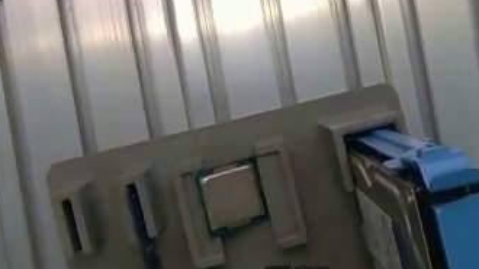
**Question:** I'm curious how wide the chip @ column 228, row 197 is.
**Answer:** 31 mm

**Question:** I need to know which is nearer the camera, the chip @ column 228, row 197 or the disk @ column 412, row 223.
**Answer:** the disk

